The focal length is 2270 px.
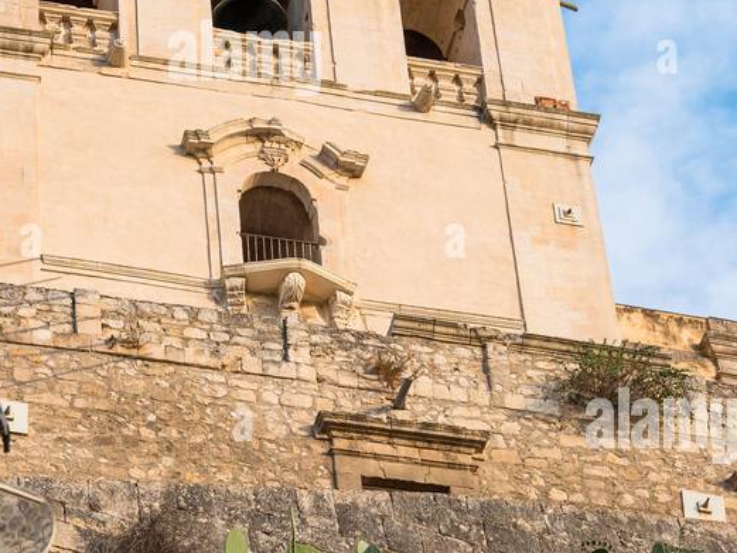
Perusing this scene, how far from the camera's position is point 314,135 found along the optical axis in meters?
25.3

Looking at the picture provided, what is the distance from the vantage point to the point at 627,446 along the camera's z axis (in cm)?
2004

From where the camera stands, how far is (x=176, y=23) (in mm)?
25783

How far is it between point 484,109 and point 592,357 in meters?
6.64

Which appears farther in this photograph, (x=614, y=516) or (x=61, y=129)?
(x=61, y=129)

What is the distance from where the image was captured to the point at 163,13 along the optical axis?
25.8 metres

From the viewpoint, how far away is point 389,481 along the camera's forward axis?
1891 cm

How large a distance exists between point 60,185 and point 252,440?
5.64 metres

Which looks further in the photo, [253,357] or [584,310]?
[584,310]

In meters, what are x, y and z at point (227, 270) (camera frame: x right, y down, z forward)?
(-1.47, -0.06, 23.50)

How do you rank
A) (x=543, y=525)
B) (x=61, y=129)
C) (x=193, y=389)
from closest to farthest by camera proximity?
(x=543, y=525) < (x=193, y=389) < (x=61, y=129)

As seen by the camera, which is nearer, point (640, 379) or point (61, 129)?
point (640, 379)

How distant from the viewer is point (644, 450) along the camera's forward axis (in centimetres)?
2010

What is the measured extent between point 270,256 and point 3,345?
613cm

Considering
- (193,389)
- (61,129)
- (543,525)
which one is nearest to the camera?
(543,525)

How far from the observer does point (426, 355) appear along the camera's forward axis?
65.9 ft

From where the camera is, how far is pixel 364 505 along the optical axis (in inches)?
626

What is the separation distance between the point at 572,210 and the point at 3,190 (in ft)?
21.7

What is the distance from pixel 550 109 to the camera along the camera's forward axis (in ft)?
87.2

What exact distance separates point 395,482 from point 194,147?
6.66 meters

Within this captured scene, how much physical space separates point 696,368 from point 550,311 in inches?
66.5

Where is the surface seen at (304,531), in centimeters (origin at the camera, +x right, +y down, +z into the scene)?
(-43, 171, 1544)

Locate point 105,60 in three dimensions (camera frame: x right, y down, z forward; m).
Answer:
(-2.92, -2.40, 24.99)
